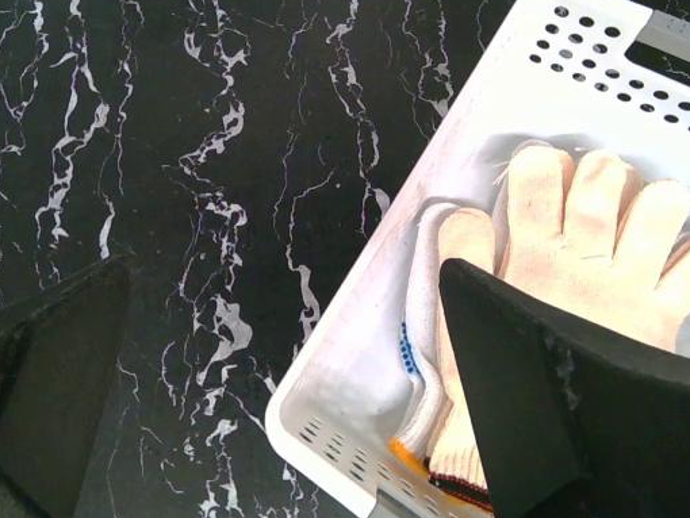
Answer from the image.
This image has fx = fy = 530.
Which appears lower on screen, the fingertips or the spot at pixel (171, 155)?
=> The fingertips.
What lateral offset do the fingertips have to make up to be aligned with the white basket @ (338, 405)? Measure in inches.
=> 1.3 in to the right.
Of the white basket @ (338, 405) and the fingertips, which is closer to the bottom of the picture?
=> The white basket @ (338, 405).
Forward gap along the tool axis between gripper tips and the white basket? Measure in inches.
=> About 1.3 in.
